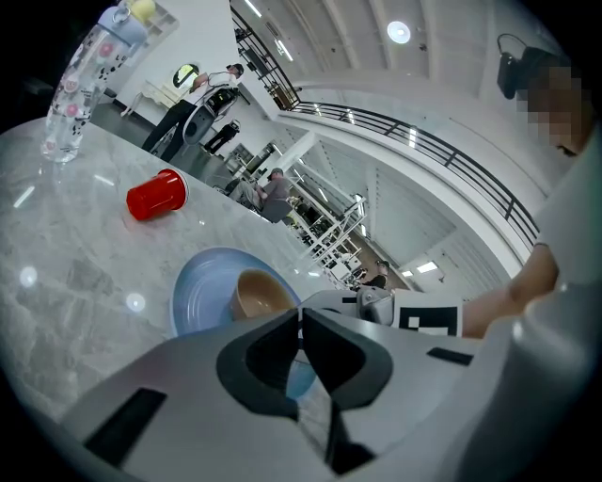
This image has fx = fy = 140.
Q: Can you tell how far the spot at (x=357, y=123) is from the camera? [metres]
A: Approximately 2.606 metres.
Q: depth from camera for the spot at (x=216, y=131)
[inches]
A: The spot at (x=216, y=131) sits about 145.8 inches away.
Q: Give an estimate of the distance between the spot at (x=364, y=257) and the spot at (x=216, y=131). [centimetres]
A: My estimate is 671.0 centimetres.
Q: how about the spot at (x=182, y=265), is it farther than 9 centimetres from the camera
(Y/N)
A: Y
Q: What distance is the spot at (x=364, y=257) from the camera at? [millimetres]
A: The depth is 4692 millimetres.
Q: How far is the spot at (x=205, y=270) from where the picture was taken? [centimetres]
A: I'd estimate 18.3 centimetres.
